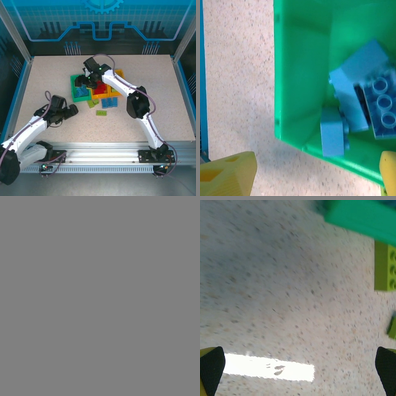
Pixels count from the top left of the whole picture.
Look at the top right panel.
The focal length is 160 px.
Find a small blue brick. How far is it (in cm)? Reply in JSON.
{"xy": [333, 132], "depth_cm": 13.4}
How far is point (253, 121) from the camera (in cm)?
31.2
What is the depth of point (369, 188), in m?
0.192
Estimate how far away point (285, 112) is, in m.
0.150
